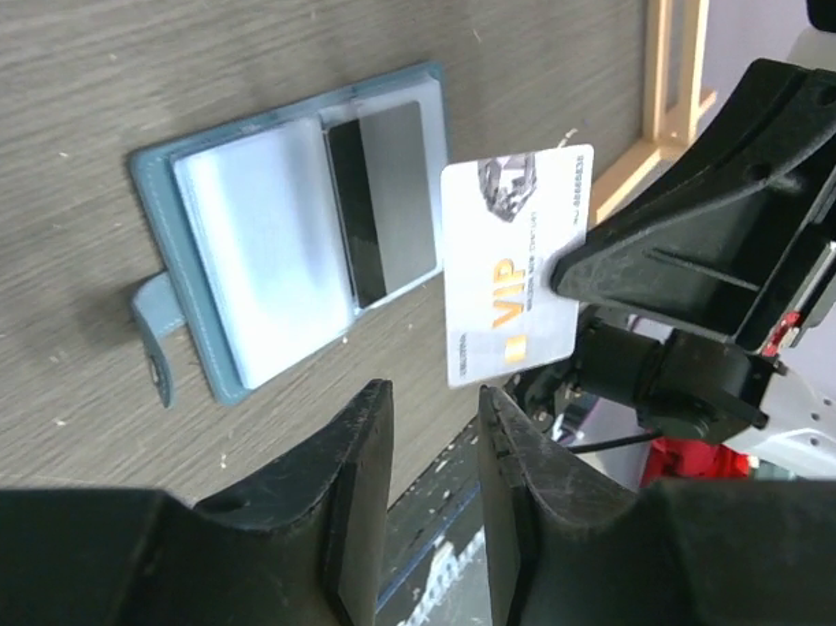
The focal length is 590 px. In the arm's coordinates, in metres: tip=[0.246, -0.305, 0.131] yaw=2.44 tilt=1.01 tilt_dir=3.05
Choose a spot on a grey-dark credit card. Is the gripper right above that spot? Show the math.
Grey-dark credit card: at (389, 198)
Spot straight below the gripper: (193, 300)
Gap right in the picture ≈ 0.097 m
Gap up in the picture ≈ 0.023 m
Picture right, in the arm's axes = (cos(yaw), sin(yaw)) = (cos(2.44), sin(2.44)) = (-0.764, 0.645)
Picture up, in the arm's axes = (-sin(yaw), cos(yaw)) = (-0.645, -0.764)
Move = gap right · picture right + gap up · picture up = 0.097 · (-0.764, 0.645) + 0.023 · (-0.645, -0.764) = (-0.089, 0.045) m
New position = tip + move = (0.246, -0.305) + (-0.089, 0.045) = (0.157, -0.260) m
Length of the move = √((-0.089)² + 0.045²) = 0.100 m
Lined up (within 0.02 m)? 0.100 ≥ 0.02, so no
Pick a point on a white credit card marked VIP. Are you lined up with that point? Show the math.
White credit card marked VIP: at (516, 264)
Spot straight below the gripper: (193, 300)
Gap right in the picture ≈ 0.066 m
Gap up in the picture ≈ 0.015 m
Picture right, in the arm's axes = (cos(yaw), sin(yaw)) = (cos(2.44), sin(2.44)) = (-0.764, 0.645)
Picture up, in the arm's axes = (-sin(yaw), cos(yaw)) = (-0.645, -0.764)
Move = gap right · picture right + gap up · picture up = 0.066 · (-0.764, 0.645) + 0.015 · (-0.645, -0.764) = (-0.060, 0.031) m
New position = tip + move = (0.246, -0.305) + (-0.060, 0.031) = (0.186, -0.274) m
Length of the move = √((-0.060)² + 0.031²) = 0.068 m
Lined up (within 0.02 m)? 0.068 ≥ 0.02, so no
